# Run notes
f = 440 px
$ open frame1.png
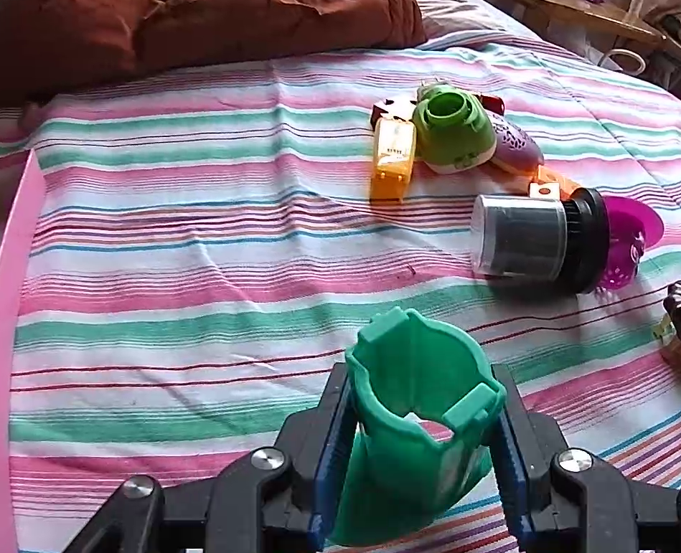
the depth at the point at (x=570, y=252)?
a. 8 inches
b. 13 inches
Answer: a.
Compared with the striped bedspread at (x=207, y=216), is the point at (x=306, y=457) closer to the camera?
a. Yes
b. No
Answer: a.
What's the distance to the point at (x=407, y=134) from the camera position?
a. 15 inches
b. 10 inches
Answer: b.
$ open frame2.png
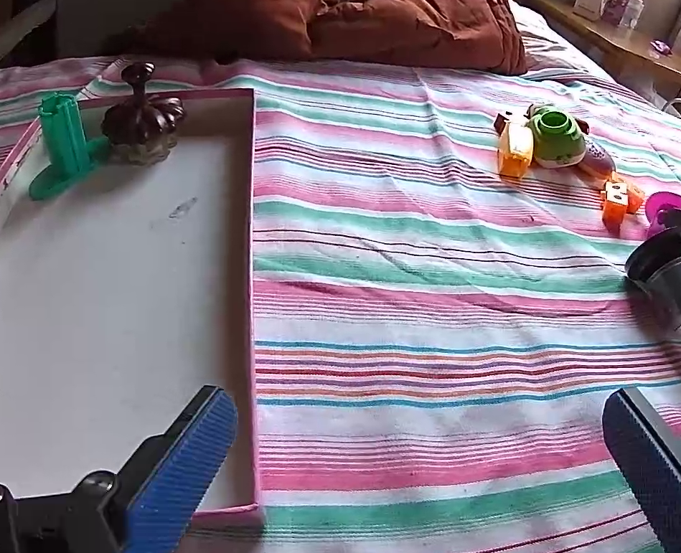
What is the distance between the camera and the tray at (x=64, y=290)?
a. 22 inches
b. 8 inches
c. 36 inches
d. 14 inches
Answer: b.
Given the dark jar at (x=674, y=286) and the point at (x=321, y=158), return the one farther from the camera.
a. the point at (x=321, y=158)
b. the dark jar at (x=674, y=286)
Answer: a.
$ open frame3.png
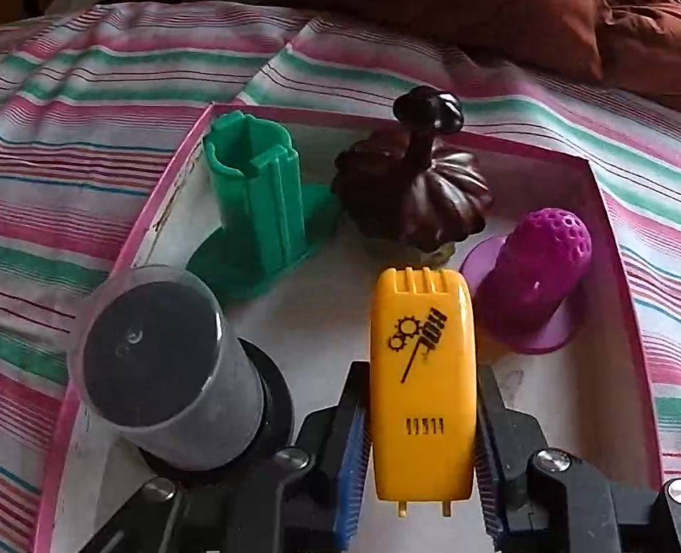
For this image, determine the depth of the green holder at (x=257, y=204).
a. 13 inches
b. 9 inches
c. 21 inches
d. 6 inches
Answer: d.
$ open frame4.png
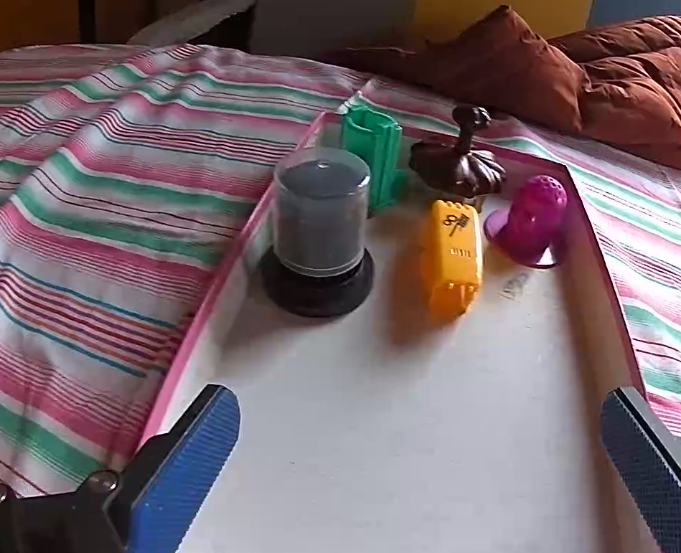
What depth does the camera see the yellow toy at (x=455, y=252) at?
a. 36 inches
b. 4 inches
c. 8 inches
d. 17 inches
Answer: c.
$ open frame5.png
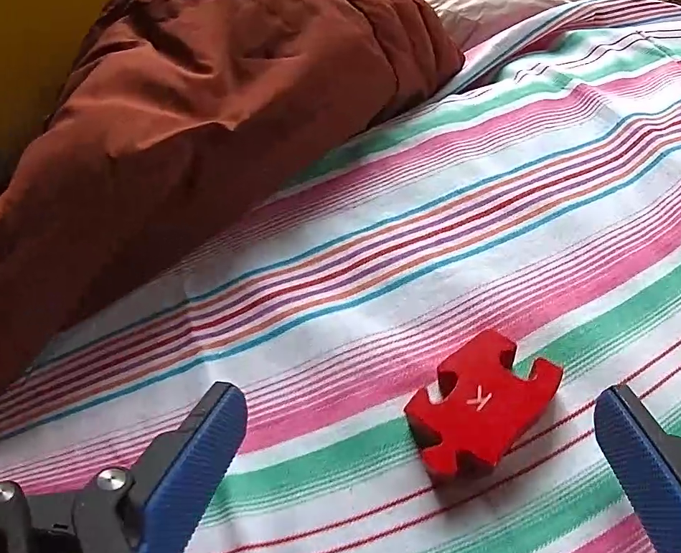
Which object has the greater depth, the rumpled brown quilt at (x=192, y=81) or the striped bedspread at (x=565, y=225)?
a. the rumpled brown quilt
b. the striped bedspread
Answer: a.
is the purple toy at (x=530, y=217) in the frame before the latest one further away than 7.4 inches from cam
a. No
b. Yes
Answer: b.
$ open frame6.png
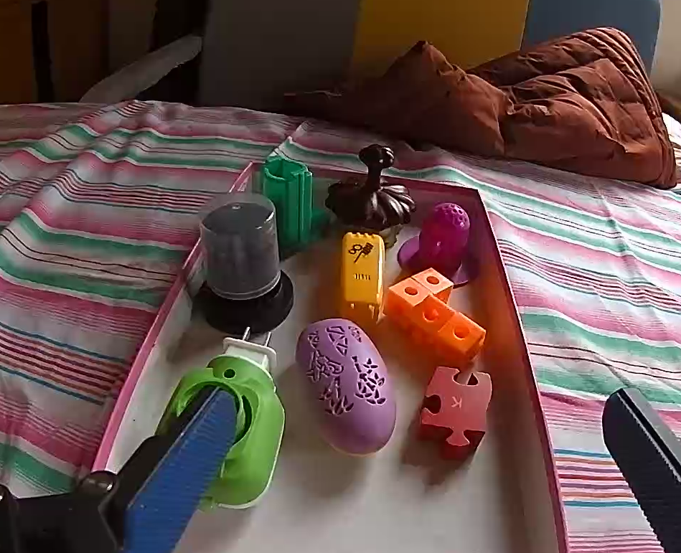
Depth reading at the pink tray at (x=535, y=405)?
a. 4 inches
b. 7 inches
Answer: b.
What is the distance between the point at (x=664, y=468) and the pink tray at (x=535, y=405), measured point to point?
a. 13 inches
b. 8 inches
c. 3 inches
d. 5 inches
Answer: d.
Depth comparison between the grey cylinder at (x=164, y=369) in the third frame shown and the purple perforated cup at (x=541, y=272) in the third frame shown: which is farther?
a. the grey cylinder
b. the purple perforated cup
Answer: b.
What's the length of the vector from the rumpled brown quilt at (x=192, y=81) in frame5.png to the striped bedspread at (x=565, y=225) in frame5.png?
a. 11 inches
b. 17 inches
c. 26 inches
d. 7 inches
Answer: d.
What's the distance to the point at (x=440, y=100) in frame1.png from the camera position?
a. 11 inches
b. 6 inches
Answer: a.
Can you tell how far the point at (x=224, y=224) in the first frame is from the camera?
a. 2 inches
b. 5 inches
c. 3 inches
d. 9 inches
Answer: d.
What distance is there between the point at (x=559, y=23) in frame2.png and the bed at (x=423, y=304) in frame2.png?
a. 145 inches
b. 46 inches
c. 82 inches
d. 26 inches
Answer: b.
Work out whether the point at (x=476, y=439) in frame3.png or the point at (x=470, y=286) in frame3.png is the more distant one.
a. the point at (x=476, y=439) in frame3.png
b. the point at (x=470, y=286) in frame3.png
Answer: b.
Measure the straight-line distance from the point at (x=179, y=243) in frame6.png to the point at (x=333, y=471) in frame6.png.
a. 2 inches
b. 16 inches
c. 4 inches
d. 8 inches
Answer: d.
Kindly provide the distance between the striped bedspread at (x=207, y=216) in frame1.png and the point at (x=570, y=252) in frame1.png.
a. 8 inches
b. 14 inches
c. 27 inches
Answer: a.
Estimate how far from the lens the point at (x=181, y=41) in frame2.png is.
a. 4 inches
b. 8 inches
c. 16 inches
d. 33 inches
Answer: c.
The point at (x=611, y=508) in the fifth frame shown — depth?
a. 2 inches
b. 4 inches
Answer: b.
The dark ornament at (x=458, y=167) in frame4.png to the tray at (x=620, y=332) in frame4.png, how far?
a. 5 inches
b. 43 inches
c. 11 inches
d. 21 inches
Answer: a.
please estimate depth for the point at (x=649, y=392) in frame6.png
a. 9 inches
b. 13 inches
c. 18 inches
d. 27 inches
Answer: a.
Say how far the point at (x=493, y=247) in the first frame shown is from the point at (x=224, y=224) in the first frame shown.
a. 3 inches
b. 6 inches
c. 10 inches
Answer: b.
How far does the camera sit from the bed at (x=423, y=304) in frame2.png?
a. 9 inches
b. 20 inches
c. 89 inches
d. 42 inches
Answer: a.
